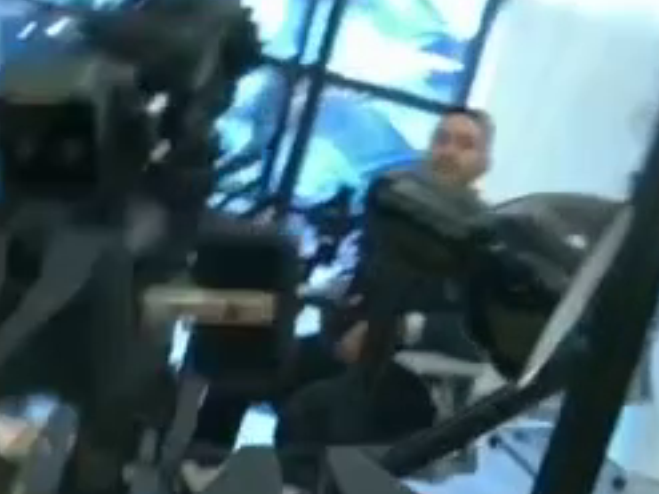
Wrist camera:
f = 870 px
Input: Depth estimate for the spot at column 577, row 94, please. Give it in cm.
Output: 422.8
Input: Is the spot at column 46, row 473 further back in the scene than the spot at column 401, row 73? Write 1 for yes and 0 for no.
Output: 0
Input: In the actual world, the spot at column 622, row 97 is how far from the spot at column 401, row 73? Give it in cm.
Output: 101.4
